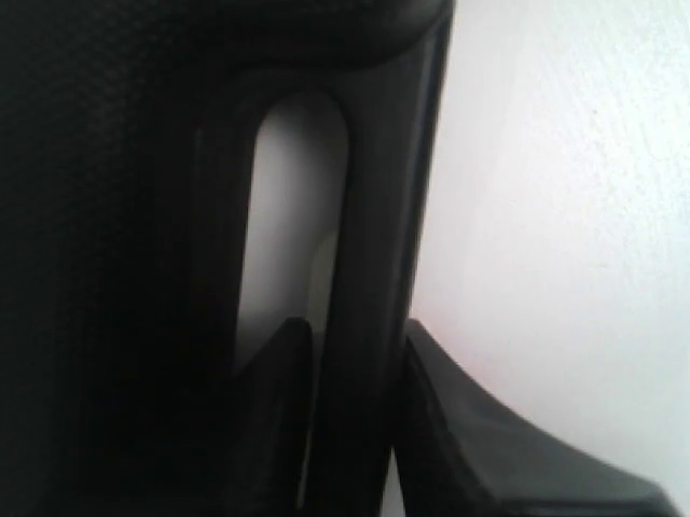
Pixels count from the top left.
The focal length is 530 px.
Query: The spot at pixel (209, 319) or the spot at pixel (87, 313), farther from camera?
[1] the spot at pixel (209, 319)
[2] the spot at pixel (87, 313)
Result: 1
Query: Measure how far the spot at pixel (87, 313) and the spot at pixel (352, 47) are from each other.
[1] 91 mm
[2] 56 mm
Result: 2
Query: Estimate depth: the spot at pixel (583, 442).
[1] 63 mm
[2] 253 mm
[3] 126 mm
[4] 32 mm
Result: 3
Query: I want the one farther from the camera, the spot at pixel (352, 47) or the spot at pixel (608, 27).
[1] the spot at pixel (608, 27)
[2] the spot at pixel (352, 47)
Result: 1
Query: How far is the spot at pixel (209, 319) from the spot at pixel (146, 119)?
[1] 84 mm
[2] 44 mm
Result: 2
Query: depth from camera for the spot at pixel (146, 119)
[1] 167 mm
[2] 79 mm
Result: 2
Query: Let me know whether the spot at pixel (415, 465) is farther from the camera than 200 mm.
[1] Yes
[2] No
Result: 2
